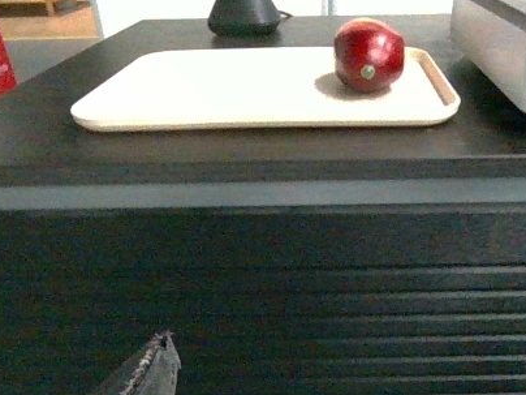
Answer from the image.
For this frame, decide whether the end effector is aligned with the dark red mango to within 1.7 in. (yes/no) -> yes
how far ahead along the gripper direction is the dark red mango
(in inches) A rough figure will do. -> About 14 in, forward only.
